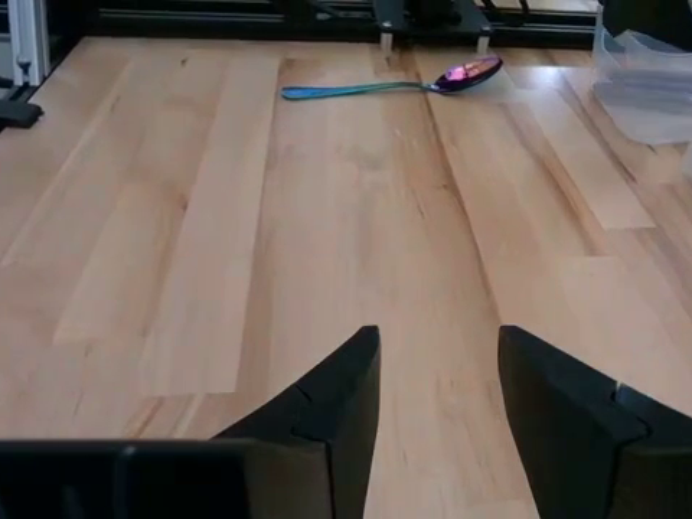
For the fingers to line up with the iridescent spoon, the hand should shift 50 millimetres to the right.
Counting only the direction the gripper points, the iridescent spoon is ahead of the jaw tips by 372 millimetres.
Going by the hand-eye camera, the hand must shift toward the iridescent spoon up.
